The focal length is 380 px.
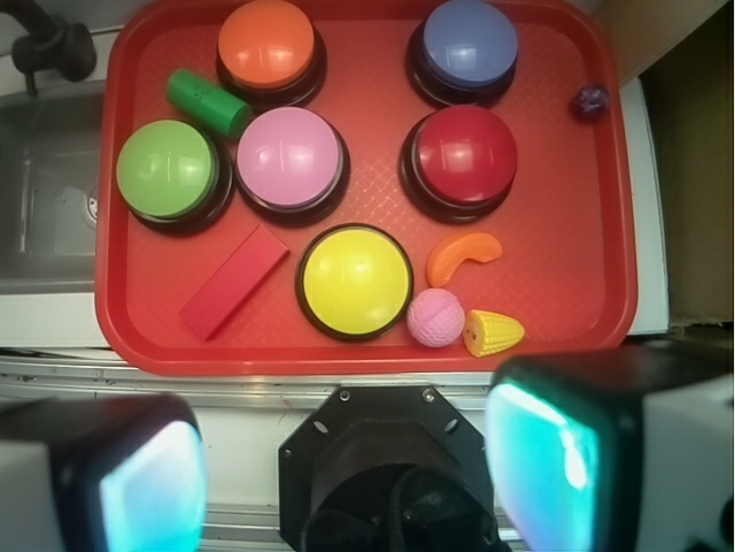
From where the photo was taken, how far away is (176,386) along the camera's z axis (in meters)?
0.311

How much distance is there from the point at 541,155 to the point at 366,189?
158mm

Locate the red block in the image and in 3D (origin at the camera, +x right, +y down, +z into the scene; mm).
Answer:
(234, 282), at (-91, 1, 303)

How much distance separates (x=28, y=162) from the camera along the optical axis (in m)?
0.328

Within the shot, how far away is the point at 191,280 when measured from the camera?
0.314m

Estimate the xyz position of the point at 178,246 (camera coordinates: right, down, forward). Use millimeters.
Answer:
(-144, -29, 316)

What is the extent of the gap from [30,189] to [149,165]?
0.492 feet

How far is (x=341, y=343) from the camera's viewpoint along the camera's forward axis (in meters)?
0.308

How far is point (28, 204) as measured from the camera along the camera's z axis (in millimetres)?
325

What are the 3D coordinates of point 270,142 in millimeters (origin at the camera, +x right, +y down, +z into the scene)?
(-60, -105, 284)

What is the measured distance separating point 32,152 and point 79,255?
115 millimetres

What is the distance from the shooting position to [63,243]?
323 mm

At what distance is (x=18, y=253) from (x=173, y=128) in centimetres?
19.6

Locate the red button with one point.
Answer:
(465,159)

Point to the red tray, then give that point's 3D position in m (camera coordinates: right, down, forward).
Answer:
(551, 196), at (0.177, -0.075, 0.324)

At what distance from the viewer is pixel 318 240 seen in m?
0.281

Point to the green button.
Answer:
(168, 170)

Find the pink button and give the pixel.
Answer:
(291, 159)

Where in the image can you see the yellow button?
[355,280]

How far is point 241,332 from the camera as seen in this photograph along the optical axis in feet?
1.026
